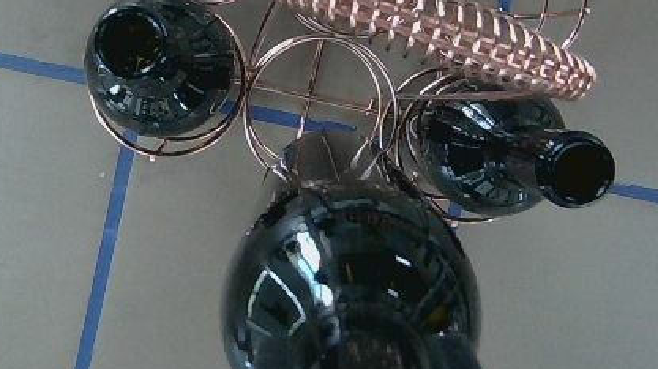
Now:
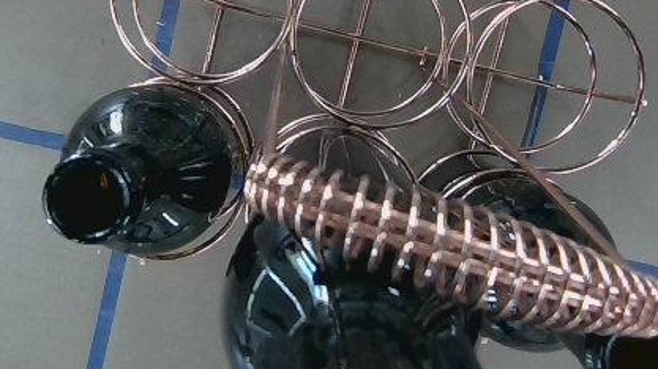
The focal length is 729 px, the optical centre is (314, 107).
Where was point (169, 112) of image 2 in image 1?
[181, 9]
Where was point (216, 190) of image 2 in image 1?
[220, 81]
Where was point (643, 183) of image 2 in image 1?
[592, 103]
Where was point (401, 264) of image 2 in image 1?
[392, 39]
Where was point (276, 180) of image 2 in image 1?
out of view
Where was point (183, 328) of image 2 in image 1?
[182, 244]
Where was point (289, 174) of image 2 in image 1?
out of view
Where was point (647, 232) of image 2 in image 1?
hidden
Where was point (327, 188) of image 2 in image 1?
out of view
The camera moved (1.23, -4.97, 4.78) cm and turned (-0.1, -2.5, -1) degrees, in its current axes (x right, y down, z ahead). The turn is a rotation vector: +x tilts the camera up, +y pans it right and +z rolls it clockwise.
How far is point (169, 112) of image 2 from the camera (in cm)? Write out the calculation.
Same point in image 1: (181, 9)
Lens distortion: small
With the camera's turn undone = (181, 9) rotated by (0.1, 2.5, 1) degrees = (215, 6)
Parallax in y = 6 - 112 = -106 px
Pixels from centre = 6 - 107 = -101 px
Depth = (focal length * move down - pixels from centre * move ahead) / parallax = (729 * (-4.97) - (-101) * 4.78) / (-106) = (-3623.13 - (-482.78)) / (-106) = -3140.35 / (-106) = 29.6 cm
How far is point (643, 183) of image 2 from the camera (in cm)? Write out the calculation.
Same point in image 1: (592, 103)
Lens distortion: small
With the camera's turn undone = (592, 103) rotated by (0.1, 2.5, 1) degrees = (629, 107)
Parallax in y = 107 - 183 = -76 px
Pixels from centre = 107 - 107 = 0 px
Depth = (focal length * move down - pixels from centre * move ahead) / parallax = (729 * (-4.97) - 0 * 4.78) / (-76) = (-3623.13 - 0) / (-76) = -3623.13 / (-76) = 47.7 cm
